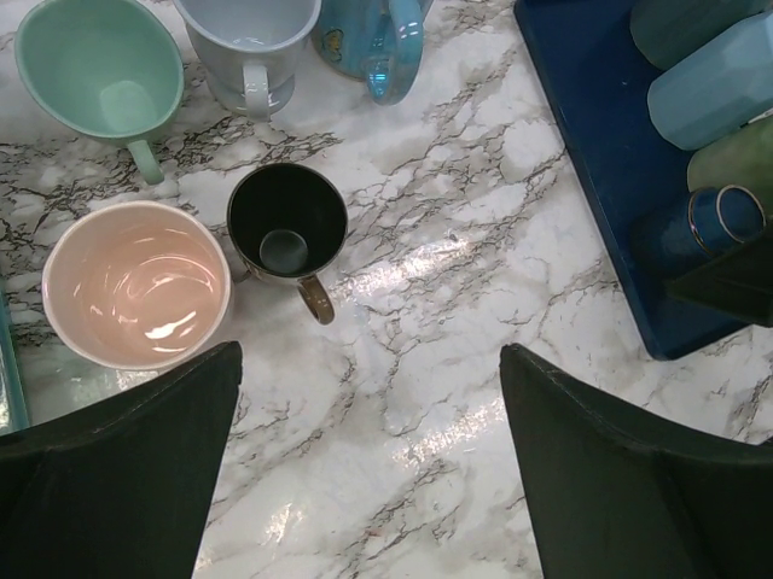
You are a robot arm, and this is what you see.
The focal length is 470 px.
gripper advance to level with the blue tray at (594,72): 37.1 cm
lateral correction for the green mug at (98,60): left
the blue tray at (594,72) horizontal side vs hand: right
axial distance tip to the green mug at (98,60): 23.9 cm
